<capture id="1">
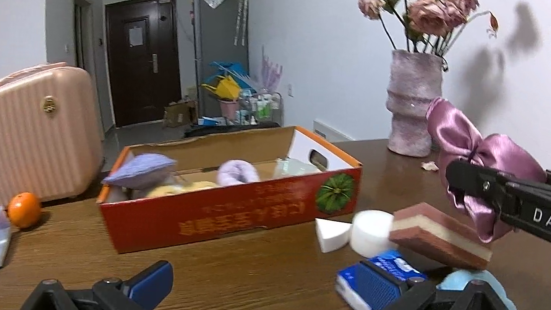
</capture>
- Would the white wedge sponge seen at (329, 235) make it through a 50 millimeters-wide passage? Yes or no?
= yes
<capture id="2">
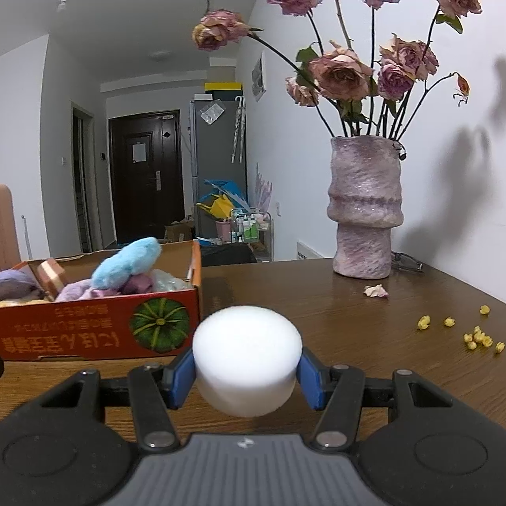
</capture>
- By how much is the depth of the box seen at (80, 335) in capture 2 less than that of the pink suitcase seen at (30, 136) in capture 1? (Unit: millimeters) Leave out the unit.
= 99
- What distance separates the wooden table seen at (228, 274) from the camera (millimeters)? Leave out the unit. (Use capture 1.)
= 292
